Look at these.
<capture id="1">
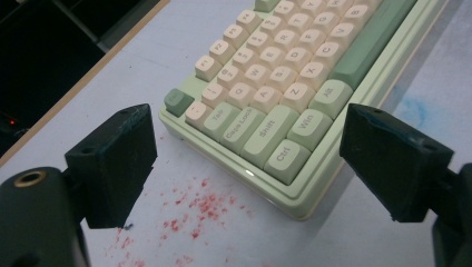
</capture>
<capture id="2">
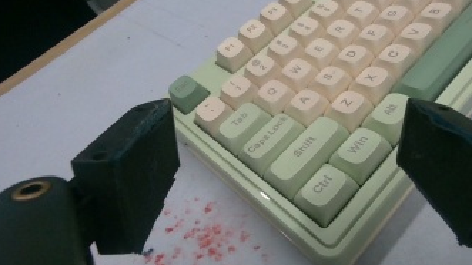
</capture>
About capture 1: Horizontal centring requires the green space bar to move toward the left.
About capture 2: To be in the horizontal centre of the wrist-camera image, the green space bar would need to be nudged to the left.
